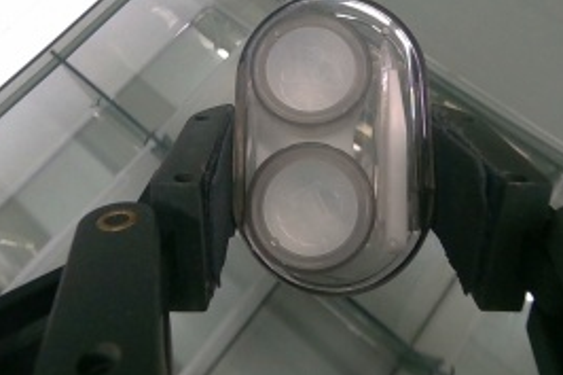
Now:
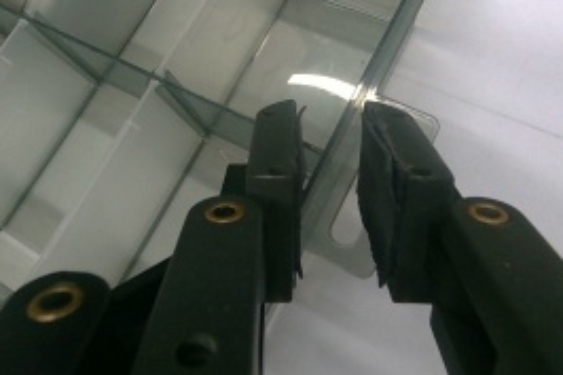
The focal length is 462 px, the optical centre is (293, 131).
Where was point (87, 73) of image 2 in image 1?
hidden
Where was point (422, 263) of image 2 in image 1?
on the gripper
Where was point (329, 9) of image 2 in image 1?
hidden
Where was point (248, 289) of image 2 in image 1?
on the gripper
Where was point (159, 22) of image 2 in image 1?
hidden
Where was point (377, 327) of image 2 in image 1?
out of view
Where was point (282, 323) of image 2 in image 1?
out of view
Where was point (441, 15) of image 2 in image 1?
out of view
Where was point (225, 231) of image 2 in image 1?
on the gripper
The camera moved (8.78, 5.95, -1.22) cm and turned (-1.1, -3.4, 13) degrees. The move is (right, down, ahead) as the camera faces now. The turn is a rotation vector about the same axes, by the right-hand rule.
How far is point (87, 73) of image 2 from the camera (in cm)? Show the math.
Same point in image 1: hidden, so can't triangulate
Estimated depth ~ 15.6 cm
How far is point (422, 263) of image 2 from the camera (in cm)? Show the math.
Same point in image 1: it moves with the camera, so can't triangulate
Estimated depth ~ 7.8 cm
